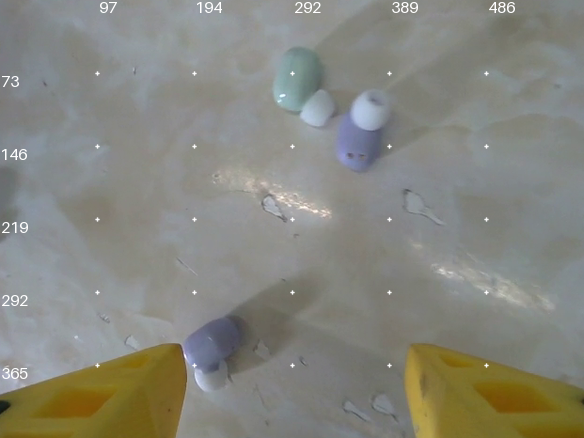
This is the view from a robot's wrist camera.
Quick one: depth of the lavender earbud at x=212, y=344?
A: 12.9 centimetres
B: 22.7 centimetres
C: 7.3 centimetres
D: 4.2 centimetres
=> A
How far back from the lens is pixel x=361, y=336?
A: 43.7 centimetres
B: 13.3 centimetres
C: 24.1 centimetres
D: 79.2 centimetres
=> B
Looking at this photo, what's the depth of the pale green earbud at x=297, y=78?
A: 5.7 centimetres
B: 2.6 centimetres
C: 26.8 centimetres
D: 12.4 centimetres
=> D
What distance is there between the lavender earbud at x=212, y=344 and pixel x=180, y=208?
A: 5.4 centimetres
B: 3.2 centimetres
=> A
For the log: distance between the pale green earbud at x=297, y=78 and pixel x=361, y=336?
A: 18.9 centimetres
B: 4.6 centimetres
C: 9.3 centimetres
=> C
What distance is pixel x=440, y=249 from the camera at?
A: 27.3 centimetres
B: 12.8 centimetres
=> B
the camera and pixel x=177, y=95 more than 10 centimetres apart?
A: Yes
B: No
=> A
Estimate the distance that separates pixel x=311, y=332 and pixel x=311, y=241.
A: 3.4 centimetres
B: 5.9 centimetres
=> A
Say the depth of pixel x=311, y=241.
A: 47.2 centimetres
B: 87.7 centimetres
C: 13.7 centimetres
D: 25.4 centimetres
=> C
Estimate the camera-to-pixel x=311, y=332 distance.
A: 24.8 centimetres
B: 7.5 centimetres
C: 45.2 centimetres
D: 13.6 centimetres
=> D
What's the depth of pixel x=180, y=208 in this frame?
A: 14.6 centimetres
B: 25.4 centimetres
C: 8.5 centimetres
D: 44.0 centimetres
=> A
